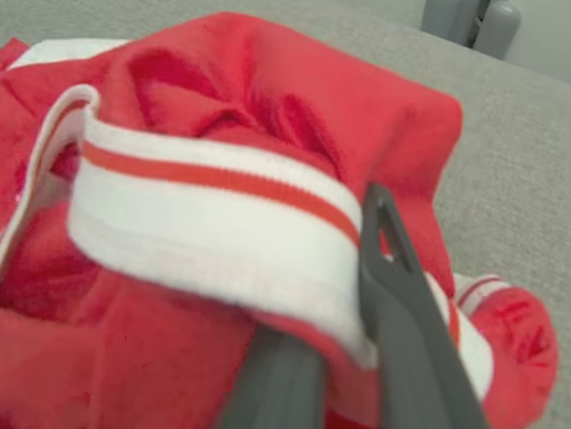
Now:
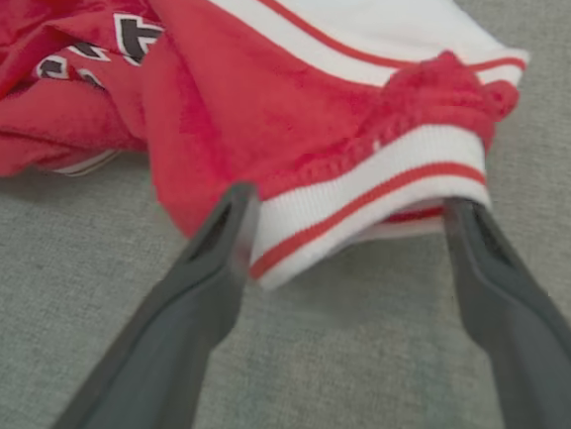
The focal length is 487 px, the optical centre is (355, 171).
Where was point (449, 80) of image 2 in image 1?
moved
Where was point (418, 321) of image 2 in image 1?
out of view
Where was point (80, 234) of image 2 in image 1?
out of view
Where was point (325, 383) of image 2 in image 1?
out of view
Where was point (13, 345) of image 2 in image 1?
out of view
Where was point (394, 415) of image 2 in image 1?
out of view
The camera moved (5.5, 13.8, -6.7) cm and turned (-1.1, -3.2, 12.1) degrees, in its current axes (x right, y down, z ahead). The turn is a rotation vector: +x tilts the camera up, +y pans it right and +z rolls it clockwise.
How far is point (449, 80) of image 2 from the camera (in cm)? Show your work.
In image 1: it moved, so can't triangulate
Depth ≈ 11.6 cm
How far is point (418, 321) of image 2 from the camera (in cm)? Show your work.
In image 1: out of view, so can't triangulate
Depth ≈ 14.7 cm
